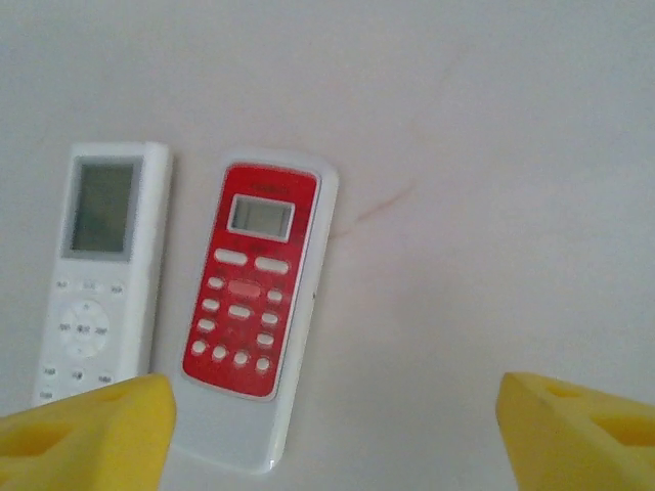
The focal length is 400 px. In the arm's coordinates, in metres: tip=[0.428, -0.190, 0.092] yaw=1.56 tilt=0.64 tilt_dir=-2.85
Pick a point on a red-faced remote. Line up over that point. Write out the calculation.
Red-faced remote: pixel (257, 308)
Where the gripper would land: (376, 356)
Gap right in the image ≈ -0.047 m
Gap up in the image ≈ 0.020 m
Image right, in the arm's axes = (cos(yaw), sin(yaw)) = (cos(1.56), sin(1.56)) = (0.011, 1.000)
Image up, in the arm's axes = (-sin(yaw), cos(yaw)) = (-1.000, 0.011)
Move = gap right × image right + gap up × image up = -0.047 × (0.011, 1.000) + 0.020 × (-1.000, 0.011) = (-0.021, -0.047) m
Goal = tip + move = (0.428, -0.190) + (-0.021, -0.047) = (0.407, -0.237) m
Length of the move = √((-0.021)² + (-0.047)²) = 0.051 m
Already lined up (within 0.02 m)? 0.051 ≥ 0.02, so no
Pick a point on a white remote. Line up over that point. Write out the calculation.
White remote: pixel (103, 275)
Where the gripper would land: (376, 356)
Gap right in the image ≈ -0.126 m
Gap up in the image ≈ 0.038 m
Image right, in the arm's axes = (cos(yaw), sin(yaw)) = (cos(1.56), sin(1.56)) = (0.011, 1.000)
Image up, in the arm's axes = (-sin(yaw), cos(yaw)) = (-1.000, 0.011)
Move = gap right × image right + gap up × image up = -0.126 × (0.011, 1.000) + 0.038 × (-1.000, 0.011) = (-0.039, -0.126) m
Goal = tip + move = (0.428, -0.190) + (-0.039, -0.126) = (0.389, -0.316) m
Length of the move = √((-0.039)² + (-0.126)²) = 0.132 m
Already lined up (within 0.02 m)? 0.132 ≥ 0.02, so no
